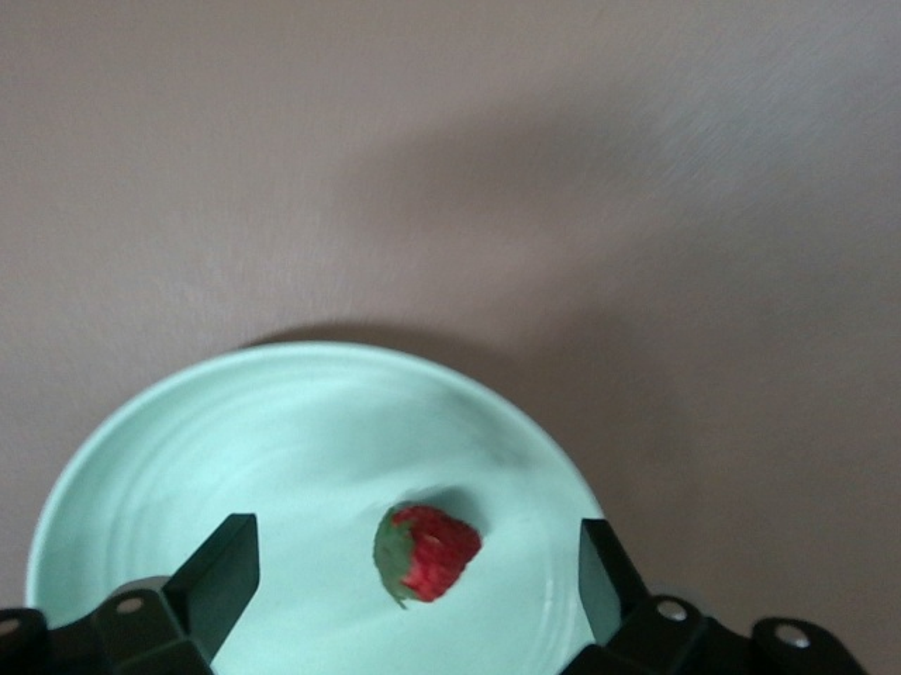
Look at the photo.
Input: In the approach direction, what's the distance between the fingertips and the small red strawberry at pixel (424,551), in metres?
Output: Approx. 0.012 metres.
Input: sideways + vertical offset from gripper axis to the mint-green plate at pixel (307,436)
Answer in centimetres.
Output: Move the gripper 4.1 centimetres left and 2.7 centimetres up.
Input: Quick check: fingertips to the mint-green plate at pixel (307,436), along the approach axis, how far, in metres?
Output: Something like 0.030 metres.
